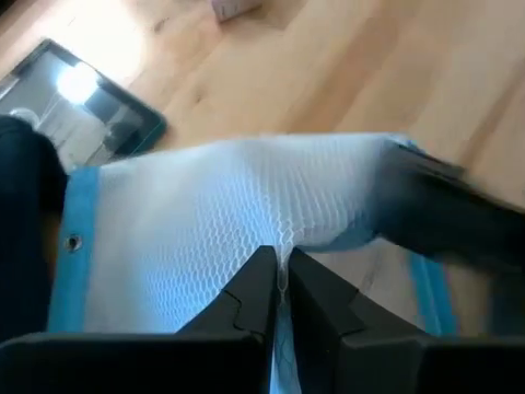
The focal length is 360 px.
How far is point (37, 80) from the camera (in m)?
0.336
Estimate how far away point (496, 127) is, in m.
0.227
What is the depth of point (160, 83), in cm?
30.4
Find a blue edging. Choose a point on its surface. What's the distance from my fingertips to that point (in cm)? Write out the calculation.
Where the fingertips would meet: at (277, 262), depth ≈ 11.0 cm
Blue edging: at (428, 273), depth ≈ 20.2 cm
Forward = object depth - fingertip depth = 20.2 - 11.0 = 9.2 cm
Right of the fingertips ≈ 9.5 cm
Down from the fingertips ≈ 2.3 cm
Total distance = sqrt(forward^2 + right^2 + down^2) = sqrt(9.2^2 + 9.5^2 + 2.3^2) = 13.4 cm
